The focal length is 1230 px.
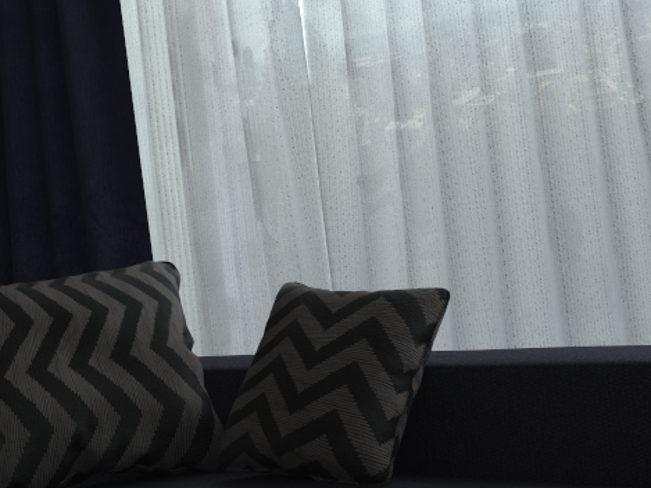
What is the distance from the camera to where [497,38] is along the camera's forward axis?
290 centimetres

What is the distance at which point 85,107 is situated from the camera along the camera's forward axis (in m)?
3.61

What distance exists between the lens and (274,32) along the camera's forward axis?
3.26 m

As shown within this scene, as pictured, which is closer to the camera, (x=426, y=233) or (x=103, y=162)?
(x=426, y=233)

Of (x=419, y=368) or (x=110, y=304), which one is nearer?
(x=419, y=368)

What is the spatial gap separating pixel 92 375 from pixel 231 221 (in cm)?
103

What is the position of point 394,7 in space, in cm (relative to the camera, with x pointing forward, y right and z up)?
(303, 17, 59)

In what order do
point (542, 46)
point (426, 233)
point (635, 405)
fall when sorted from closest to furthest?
1. point (635, 405)
2. point (542, 46)
3. point (426, 233)

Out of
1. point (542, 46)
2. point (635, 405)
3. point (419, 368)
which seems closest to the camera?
point (635, 405)

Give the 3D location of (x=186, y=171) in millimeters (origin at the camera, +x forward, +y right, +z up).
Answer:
(3447, -391, 206)

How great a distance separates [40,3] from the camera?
3694 millimetres

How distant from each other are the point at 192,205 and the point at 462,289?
874 mm

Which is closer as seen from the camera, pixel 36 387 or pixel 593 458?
pixel 593 458

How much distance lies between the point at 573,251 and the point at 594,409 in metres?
0.74

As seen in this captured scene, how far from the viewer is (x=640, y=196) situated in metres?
2.75

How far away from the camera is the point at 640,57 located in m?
2.64

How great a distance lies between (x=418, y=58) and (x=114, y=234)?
3.62 ft

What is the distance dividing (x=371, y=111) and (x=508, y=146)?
383mm

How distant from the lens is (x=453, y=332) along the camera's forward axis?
300 centimetres

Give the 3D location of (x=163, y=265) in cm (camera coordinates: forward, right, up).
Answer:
(275, -36, -5)

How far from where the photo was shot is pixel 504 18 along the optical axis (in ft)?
9.52

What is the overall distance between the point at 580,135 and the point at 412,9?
1.81ft

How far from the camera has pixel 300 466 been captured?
2.25m
